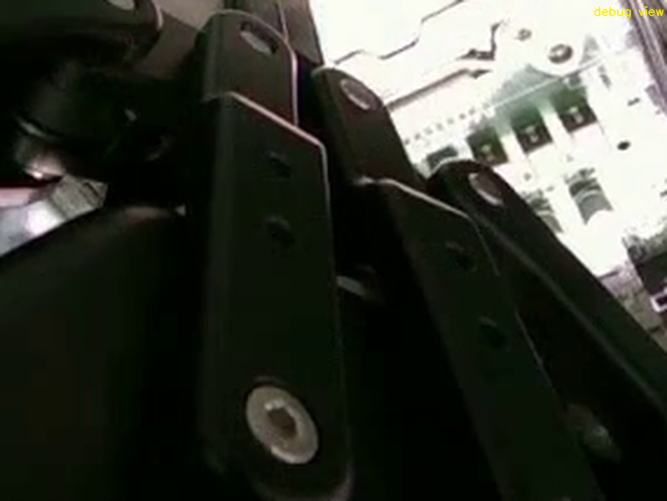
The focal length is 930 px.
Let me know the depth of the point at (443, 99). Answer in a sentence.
The point at (443, 99) lies at roughly 20.7 centimeters from the camera.
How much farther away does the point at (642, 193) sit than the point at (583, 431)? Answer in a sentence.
Subtracting the depth of the point at (583, 431) from that of the point at (642, 193) gives 12.2 centimeters.
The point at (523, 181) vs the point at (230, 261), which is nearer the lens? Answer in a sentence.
Comparing the point at (523, 181) and the point at (230, 261), the smaller distance from the camera belongs to the point at (230, 261).
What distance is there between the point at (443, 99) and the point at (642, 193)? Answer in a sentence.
Taking depth into account, the point at (443, 99) and the point at (642, 193) are 5.9 centimeters apart.
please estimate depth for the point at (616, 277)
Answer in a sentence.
Looking through the camera, the point at (616, 277) is about 25.3 centimeters away.
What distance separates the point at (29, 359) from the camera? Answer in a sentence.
The camera is separated from the point at (29, 359) by 7.1 centimeters.
